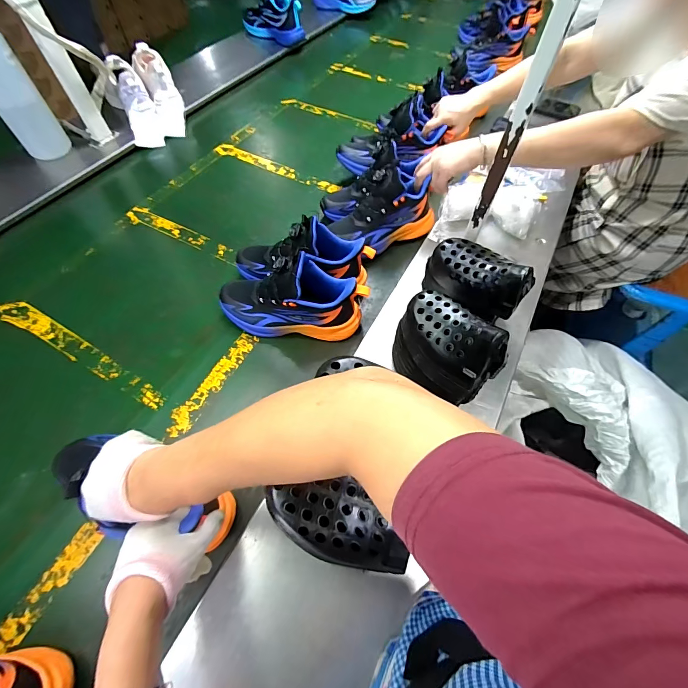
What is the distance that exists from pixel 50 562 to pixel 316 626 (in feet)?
1.114

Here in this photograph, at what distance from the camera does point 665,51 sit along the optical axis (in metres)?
0.658

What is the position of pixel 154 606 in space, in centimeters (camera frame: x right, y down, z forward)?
(-16.0, 22.1, 28.9)

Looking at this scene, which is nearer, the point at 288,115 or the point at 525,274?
the point at 525,274

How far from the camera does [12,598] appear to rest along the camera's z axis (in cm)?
40.8

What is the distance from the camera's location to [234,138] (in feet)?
3.118

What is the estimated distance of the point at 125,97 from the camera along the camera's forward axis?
900 mm

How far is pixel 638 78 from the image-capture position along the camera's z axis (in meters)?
0.681

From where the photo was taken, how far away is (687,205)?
27.54 inches

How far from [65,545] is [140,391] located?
0.213 metres

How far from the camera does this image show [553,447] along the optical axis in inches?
36.40

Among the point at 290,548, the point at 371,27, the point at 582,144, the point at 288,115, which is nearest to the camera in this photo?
the point at 290,548

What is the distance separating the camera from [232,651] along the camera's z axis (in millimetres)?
368

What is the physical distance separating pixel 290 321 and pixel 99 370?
0.322 meters

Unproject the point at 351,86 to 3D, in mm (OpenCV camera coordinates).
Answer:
(26, -886, 1178)

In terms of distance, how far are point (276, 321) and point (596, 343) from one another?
968 millimetres

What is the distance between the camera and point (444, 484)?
0.148 m

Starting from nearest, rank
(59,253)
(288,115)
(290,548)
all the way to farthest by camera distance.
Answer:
(290,548) < (59,253) < (288,115)

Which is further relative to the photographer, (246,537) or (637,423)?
(637,423)

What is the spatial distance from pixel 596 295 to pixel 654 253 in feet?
0.530

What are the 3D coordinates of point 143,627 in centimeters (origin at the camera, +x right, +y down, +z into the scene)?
(-16.4, 23.1, 27.8)

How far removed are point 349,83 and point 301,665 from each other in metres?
1.497

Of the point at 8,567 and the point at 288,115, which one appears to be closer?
the point at 8,567
